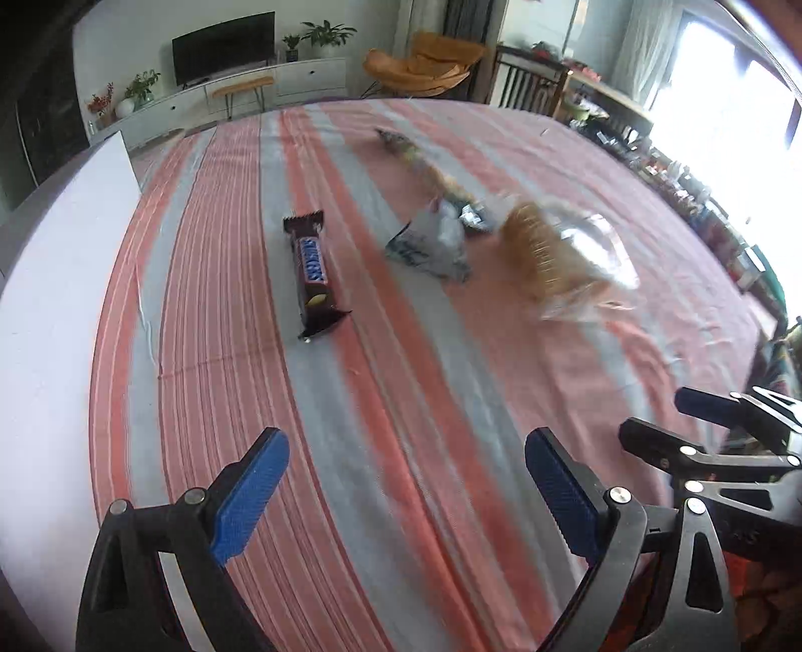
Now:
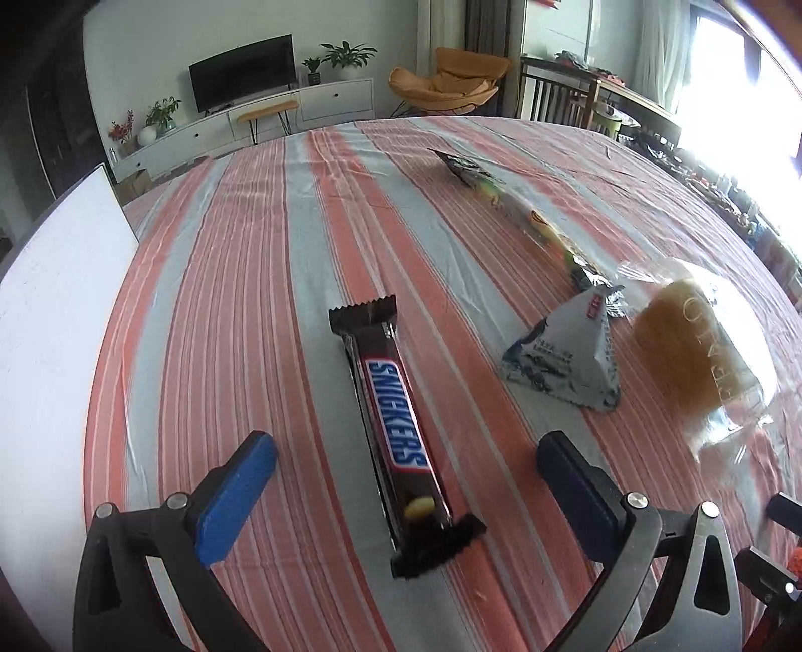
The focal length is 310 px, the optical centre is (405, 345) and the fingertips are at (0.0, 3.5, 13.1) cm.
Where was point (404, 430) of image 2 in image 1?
[315, 266]
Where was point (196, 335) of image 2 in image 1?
[194, 252]
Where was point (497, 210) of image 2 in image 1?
[410, 169]
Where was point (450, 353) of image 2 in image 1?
[356, 246]
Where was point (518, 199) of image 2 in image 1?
[425, 160]
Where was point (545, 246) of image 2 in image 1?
[434, 187]
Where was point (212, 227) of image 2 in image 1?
[203, 181]
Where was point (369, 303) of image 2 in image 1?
[307, 215]
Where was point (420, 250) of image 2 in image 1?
[349, 193]
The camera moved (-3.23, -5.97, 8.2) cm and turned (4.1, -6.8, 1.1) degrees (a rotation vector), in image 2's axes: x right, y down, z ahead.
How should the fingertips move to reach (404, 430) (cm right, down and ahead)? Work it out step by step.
Same point in image 1: (315, 266)
Lens distortion: small
Corrected for the turn = (315, 266) rotated by (-4.1, 6.8, -1.1) degrees = (354, 292)
Disparity in y = 292 - 430 = -138 px
Pixels from centre = 292 - 345 = -53 px
Depth = (focal length * move down - pixels from centre * move ahead) / disparity = (310 * (-5.97) - (-53) * 8.2) / (-138) = (-1850.7 - (-434.6)) / (-138) = -1416.1 / (-138) = 10.3 cm
Right of the camera = (x - centre x) * depth / focal length = (404 - 405) * 10.3 / 310 = 0.0 cm
Down from the camera = (y - centre y) * depth / focal length = (430 - 345) * 10.3 / 310 = 2.8 cm
Offset = (right, down, depth) - fingertips = (0.0, 2.8, 10.3) - (0.0, 3.5, 13.1) = (0.0, -0.7, -2.8) cm
Would closing now pinch that exact spot? maybe
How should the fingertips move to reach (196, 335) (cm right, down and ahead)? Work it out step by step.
Same point in image 1: (194, 252)
Lens distortion: too large to triangulate
Depth: about 14.6 cm
Right of the camera: about -11.8 cm
Down from the camera: about -0.5 cm
Offset = (right, down, depth) - fingertips = (-11.8, -0.5, 14.6) - (0.0, 3.5, 13.1) = (-11.8, -4.0, 1.5) cm
Would closing now pinch that exact spot? no
